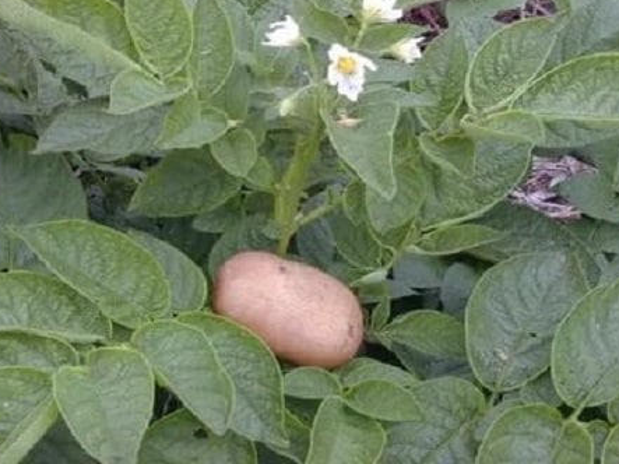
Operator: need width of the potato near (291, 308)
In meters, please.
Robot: 0.05
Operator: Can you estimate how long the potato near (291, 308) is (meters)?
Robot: 0.09
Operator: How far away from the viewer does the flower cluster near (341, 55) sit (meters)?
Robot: 1.26
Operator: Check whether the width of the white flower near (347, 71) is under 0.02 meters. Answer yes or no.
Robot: No
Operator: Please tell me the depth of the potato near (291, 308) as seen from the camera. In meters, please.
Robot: 1.31
